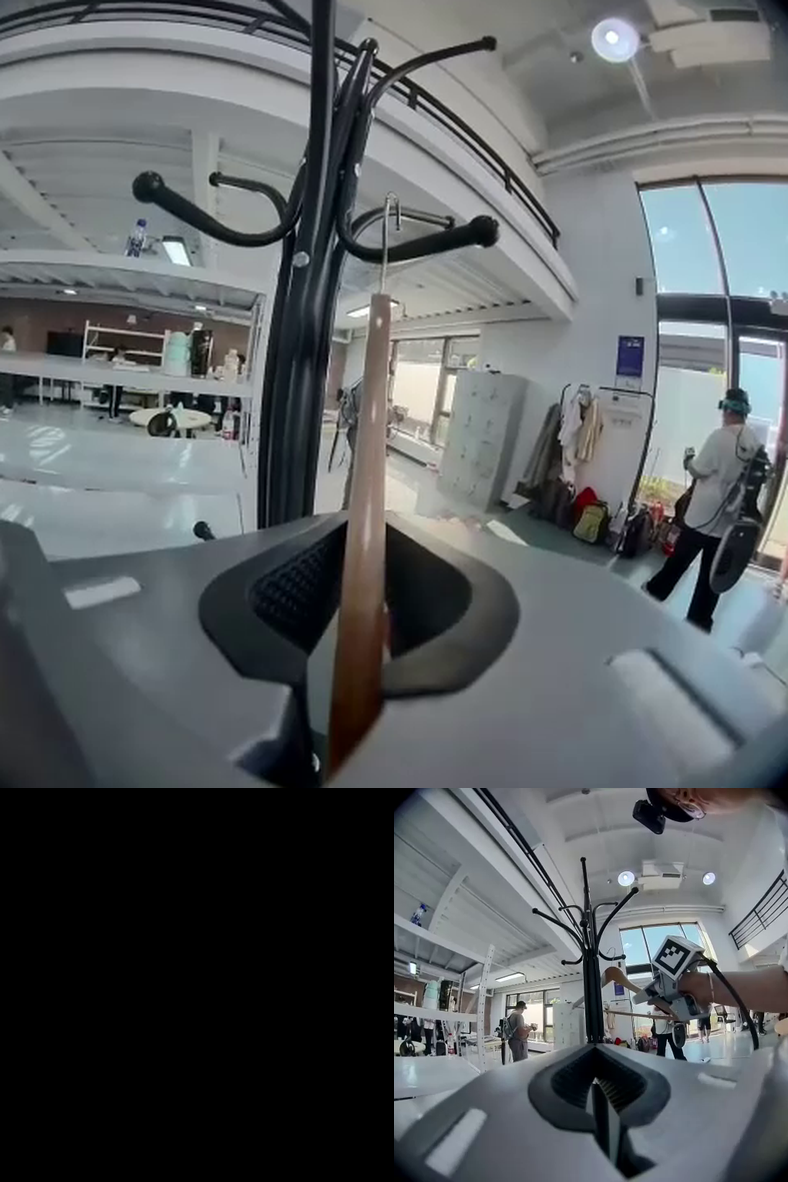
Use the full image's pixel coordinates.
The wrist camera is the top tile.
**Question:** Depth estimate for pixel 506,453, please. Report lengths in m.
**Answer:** roughly 2.9 m

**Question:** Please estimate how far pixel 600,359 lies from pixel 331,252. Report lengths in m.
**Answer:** roughly 3.3 m

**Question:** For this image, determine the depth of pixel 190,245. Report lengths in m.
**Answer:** roughly 2.0 m

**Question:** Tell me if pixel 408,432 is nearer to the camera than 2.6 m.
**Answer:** no

